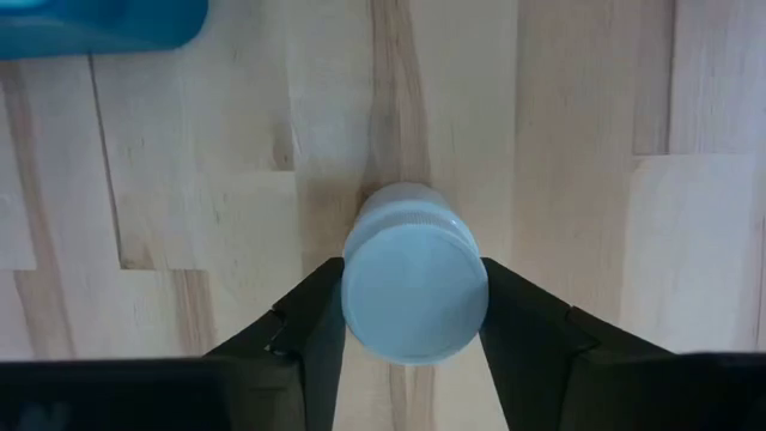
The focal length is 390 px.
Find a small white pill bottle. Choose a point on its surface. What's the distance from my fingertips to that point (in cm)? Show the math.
Where the fingertips would meet: pixel (418, 281), depth ~ 10.9 cm
Small white pill bottle: pixel (413, 287), depth ~ 9.3 cm
Forward = object depth - fingertip depth = 9.3 - 10.9 = -1.6 cm
Right of the fingertips ~ -0.3 cm
Down from the fingertips ~ -0.1 cm
Distance = sqrt(forward**2 + right**2 + down**2) = sqrt((-1.6)**2 + (-0.3)**2 + (-0.1)**2) = 1.6 cm
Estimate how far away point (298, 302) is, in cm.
7.8
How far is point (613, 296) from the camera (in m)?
0.160
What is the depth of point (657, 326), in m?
0.160
